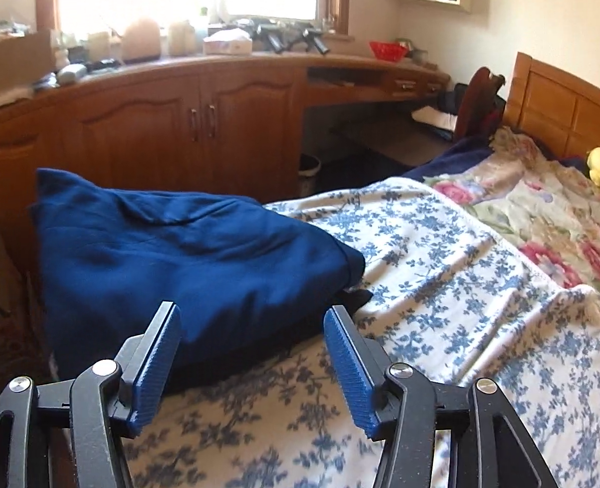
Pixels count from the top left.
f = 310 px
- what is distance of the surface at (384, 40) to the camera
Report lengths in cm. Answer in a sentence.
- The estimated depth of the surface at (384, 40) from the camera is 161.3 cm.
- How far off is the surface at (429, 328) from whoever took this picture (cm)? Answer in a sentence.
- The depth of the surface at (429, 328) is 38.4 cm.
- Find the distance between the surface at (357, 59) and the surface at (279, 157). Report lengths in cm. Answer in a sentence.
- Measured in 3D, the distance from the surface at (357, 59) to the surface at (279, 157) is 56.3 cm.
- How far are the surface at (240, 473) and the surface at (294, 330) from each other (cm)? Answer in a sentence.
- The Euclidean distance from the surface at (240, 473) to the surface at (294, 330) measures 15.8 cm.
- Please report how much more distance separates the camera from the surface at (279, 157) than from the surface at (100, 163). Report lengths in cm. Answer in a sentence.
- The depth gap between the surface at (100, 163) and the farther surface at (279, 157) is 40.5 cm.
